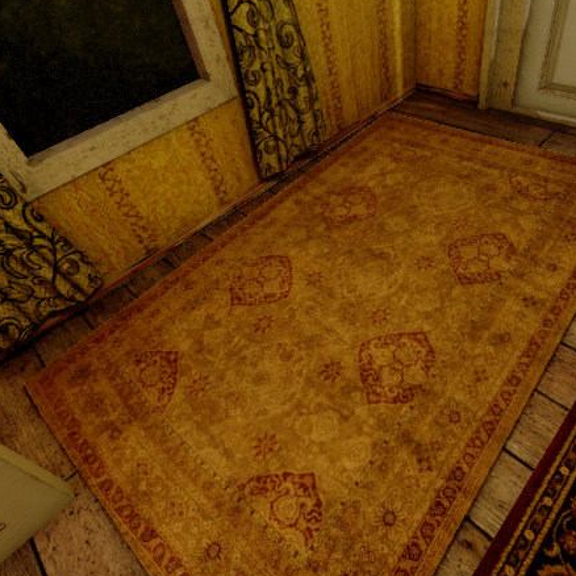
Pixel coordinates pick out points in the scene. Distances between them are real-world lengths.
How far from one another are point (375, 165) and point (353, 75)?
2.07 feet

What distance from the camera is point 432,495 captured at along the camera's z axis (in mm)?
1268

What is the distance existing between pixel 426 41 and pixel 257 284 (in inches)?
84.6

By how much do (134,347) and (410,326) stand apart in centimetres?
118

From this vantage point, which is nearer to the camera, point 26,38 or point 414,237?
point 26,38

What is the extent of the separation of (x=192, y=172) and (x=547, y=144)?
2.04 meters

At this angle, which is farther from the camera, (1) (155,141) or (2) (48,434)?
(1) (155,141)

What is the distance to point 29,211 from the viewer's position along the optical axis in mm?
1742

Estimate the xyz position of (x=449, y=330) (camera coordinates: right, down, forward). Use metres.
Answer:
(0.64, 0.17, 1.61)

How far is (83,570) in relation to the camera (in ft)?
4.65

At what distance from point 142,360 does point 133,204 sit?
745mm

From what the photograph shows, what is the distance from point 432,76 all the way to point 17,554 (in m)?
3.32

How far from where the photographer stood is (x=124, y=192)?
80.1 inches

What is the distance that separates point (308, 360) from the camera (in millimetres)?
1681

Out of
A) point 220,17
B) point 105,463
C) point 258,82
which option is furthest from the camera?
point 258,82

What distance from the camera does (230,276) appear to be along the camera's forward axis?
2.10m

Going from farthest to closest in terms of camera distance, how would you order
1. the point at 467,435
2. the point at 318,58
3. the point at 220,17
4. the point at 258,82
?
the point at 318,58 → the point at 258,82 → the point at 220,17 → the point at 467,435

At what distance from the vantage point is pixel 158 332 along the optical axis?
1.97 meters

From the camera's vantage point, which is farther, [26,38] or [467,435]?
[26,38]

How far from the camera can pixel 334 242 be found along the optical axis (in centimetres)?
210

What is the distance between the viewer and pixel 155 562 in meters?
1.36

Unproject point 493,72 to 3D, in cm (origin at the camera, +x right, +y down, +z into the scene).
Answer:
(134, -140, 249)

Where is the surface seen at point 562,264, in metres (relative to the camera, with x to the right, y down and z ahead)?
(1.18, -0.10, 1.68)
